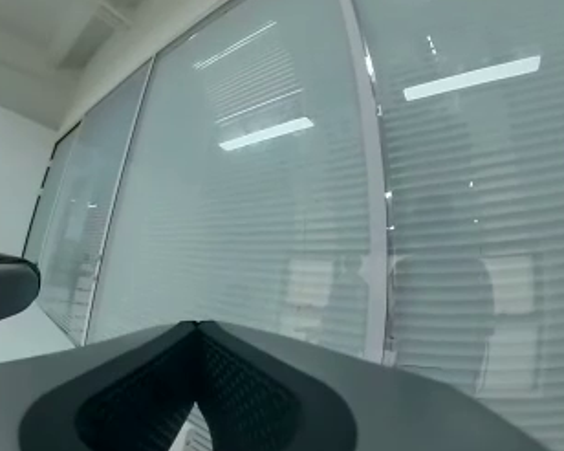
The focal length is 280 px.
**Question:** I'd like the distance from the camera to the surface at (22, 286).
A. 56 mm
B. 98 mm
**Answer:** B

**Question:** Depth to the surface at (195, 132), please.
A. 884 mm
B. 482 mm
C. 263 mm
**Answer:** A

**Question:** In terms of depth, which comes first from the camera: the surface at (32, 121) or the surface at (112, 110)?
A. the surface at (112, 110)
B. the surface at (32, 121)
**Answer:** A

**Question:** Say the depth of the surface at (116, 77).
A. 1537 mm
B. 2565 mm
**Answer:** A

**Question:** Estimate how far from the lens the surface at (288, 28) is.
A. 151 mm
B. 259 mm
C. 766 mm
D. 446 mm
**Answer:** C

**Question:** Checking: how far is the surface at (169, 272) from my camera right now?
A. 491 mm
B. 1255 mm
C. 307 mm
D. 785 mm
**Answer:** D

